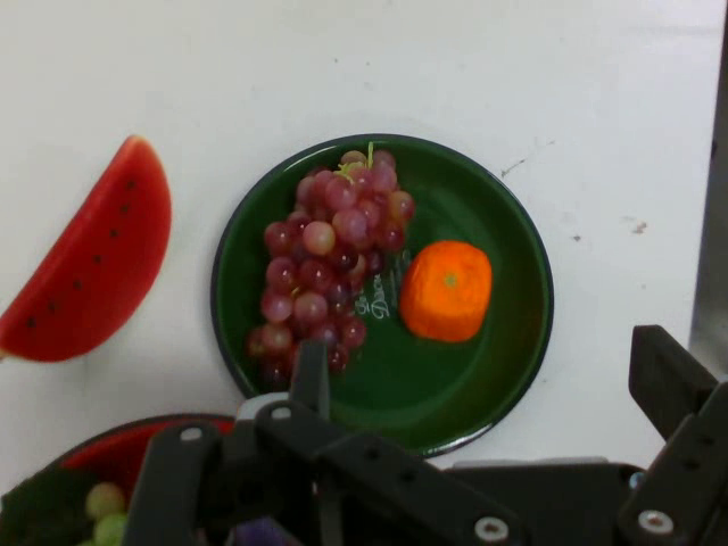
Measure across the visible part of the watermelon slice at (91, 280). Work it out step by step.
Physical span ≈ 14.0 cm
Endpoints: (35, 360), (165, 176)
Apparent span = √((165 - 35)² + (360 - 176)²) = 225 px
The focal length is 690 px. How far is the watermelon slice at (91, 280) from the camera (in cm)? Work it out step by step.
Distance = focal length · physical span / apparent span = 690 · 14.0 / 225 = 42.9 cm
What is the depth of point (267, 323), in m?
0.428
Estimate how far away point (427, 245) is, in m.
0.494
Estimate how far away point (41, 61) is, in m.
0.535
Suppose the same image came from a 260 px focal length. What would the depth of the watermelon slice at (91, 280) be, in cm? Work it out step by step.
Distance = focal length · physical span / apparent span = 260 · 14.0 / 225 = 16.2 cm
